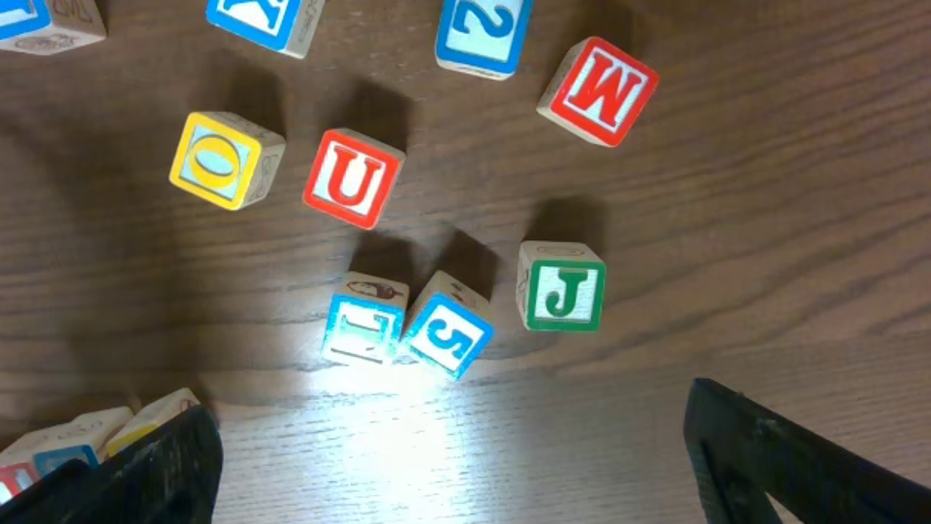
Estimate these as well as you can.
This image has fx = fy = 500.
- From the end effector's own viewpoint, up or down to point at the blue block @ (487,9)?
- Up.
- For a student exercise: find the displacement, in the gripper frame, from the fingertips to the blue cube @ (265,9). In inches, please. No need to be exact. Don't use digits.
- Left: two inches, up: three inches, forward: five inches.
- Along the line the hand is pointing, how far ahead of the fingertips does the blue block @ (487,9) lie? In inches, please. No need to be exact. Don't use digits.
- Five inches.
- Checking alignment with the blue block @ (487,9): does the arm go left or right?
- Right.
